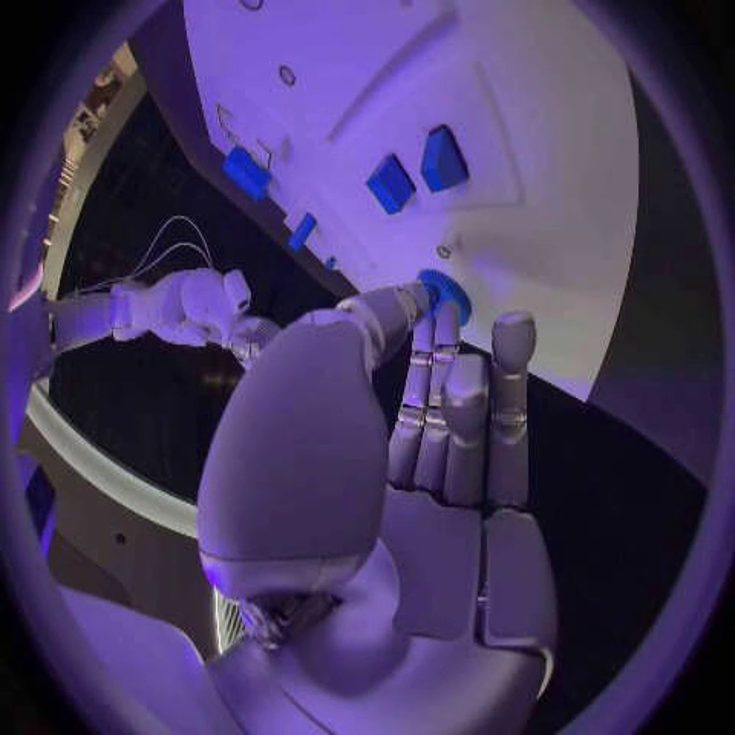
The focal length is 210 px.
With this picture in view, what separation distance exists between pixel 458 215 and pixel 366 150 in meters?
0.063

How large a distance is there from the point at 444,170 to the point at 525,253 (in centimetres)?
6.0

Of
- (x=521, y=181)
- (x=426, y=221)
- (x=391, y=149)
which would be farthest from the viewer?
(x=426, y=221)

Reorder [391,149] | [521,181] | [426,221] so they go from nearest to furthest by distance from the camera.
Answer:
1. [521,181]
2. [391,149]
3. [426,221]

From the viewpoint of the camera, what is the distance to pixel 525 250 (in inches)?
3.36

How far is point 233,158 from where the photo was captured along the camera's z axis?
0.548 feet

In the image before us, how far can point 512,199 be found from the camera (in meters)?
0.065

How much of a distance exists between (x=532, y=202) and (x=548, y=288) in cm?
4.9

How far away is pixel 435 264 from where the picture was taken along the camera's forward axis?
15.8 cm

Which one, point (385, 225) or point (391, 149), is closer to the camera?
point (391, 149)

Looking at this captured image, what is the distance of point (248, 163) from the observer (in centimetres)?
17.8

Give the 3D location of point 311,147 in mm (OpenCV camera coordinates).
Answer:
(-44, -135, 122)

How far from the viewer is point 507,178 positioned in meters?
0.060

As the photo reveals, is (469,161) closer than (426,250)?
Yes

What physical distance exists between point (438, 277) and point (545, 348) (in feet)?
0.338

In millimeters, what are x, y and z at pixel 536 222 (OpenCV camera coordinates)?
(79, -54, 69)

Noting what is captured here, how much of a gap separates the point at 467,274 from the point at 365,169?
96 mm

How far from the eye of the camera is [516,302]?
0.401 ft

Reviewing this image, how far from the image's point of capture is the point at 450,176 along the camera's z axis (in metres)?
0.069

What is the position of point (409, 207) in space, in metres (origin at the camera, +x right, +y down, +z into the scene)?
(0.026, -0.083, 0.117)

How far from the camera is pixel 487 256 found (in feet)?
0.363

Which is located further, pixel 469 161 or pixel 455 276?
pixel 455 276

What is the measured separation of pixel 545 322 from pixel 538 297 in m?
0.021
